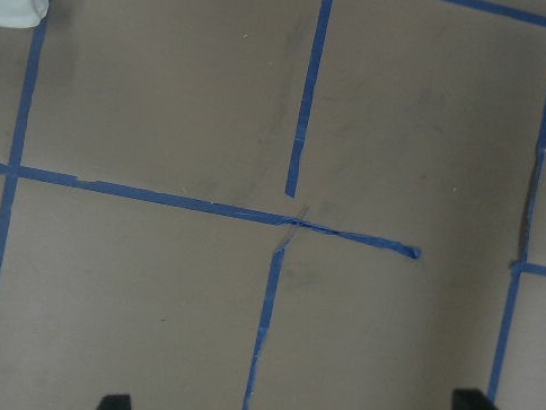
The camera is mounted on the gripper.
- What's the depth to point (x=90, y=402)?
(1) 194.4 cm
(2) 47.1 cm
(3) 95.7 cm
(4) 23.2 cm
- 2
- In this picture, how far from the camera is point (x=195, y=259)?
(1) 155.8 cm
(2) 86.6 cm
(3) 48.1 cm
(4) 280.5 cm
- 3
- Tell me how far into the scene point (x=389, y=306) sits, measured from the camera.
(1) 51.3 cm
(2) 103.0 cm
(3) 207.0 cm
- 1
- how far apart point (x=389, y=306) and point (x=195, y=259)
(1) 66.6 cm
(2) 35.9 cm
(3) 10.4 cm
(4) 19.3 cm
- 4
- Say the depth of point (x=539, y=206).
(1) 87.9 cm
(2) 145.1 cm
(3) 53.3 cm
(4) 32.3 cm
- 3
